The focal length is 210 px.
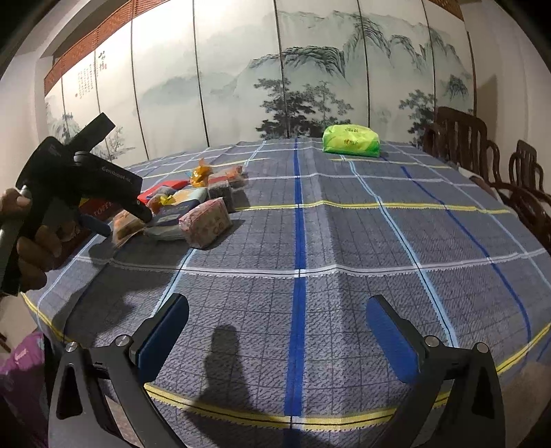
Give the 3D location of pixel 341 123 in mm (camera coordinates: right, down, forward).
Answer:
(375, -635, 1068)

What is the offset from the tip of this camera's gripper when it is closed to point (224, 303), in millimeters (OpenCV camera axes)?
(-38, 13, 13)

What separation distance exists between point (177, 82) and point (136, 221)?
123.6 cm

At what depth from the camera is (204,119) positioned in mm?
1097

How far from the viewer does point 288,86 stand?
0.949 m

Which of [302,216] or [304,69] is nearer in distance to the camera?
[302,216]

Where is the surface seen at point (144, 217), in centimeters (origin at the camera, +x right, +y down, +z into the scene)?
(-15.7, -1.9, 21.6)

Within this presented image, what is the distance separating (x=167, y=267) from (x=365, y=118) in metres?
1.283

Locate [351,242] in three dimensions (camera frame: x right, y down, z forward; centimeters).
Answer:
(6.9, 0.8, 18.6)

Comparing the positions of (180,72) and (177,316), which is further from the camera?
(180,72)

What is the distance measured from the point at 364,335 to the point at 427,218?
179 millimetres

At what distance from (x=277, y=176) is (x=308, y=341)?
0.285 metres

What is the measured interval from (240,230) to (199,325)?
11.4cm

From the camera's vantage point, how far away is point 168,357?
105mm

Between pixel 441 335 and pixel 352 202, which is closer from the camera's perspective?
pixel 441 335

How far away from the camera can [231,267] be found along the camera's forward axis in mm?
174

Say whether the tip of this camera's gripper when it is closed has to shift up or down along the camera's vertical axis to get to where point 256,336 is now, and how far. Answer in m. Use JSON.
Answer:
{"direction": "down", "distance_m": 0.027}

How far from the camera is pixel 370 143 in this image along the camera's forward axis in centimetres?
41.4

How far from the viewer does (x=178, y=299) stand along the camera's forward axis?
0.095m

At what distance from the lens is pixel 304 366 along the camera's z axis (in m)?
0.100

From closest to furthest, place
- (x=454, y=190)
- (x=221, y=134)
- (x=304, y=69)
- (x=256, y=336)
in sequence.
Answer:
(x=256, y=336), (x=454, y=190), (x=304, y=69), (x=221, y=134)

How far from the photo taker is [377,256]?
167mm

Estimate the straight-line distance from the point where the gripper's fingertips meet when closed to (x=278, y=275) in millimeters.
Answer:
32

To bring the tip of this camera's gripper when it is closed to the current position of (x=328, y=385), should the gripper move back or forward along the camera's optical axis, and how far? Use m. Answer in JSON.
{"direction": "back", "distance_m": 0.041}

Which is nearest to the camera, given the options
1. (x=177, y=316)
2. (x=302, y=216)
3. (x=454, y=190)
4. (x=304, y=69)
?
(x=177, y=316)

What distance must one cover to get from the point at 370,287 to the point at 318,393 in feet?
0.276

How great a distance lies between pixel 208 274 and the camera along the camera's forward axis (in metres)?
0.168
